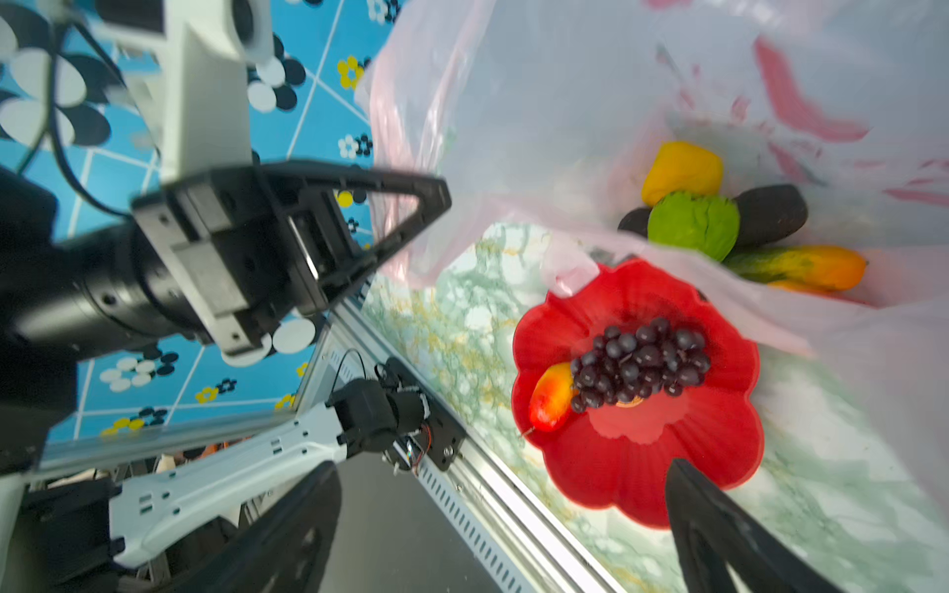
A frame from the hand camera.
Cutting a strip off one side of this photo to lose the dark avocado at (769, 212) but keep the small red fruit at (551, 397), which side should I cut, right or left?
right

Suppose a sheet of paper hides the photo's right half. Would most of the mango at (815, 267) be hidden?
yes

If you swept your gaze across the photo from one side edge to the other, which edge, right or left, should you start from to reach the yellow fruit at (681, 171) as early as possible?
right

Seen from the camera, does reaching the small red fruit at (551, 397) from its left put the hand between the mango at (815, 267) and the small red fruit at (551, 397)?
no

